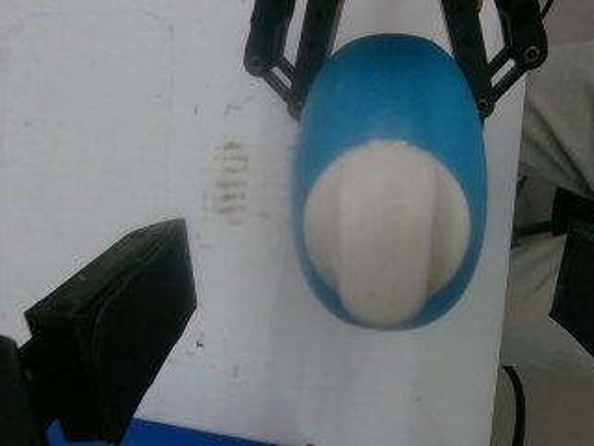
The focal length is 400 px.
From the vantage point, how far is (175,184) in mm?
375

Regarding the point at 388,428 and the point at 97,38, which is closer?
the point at 388,428

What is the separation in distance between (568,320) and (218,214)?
1.017 feet

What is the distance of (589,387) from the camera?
84.3 centimetres

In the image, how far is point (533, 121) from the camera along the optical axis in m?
0.42

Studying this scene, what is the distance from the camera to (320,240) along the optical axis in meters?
0.08

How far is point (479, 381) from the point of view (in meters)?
0.31

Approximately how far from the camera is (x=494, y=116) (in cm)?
30.6

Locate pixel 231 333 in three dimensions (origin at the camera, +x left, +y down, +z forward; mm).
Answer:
(58, 98, 365)

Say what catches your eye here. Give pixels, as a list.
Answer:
- cap (388, 242)

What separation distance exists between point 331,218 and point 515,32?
0.10 m

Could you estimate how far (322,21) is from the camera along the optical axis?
13.9 cm

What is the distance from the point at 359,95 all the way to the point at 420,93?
15mm

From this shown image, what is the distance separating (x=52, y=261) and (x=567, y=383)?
1010mm

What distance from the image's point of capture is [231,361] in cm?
36.5

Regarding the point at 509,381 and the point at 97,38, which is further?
the point at 509,381

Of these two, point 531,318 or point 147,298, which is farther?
point 531,318

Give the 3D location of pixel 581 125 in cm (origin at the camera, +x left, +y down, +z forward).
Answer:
(-30.2, -10.4, 40.0)
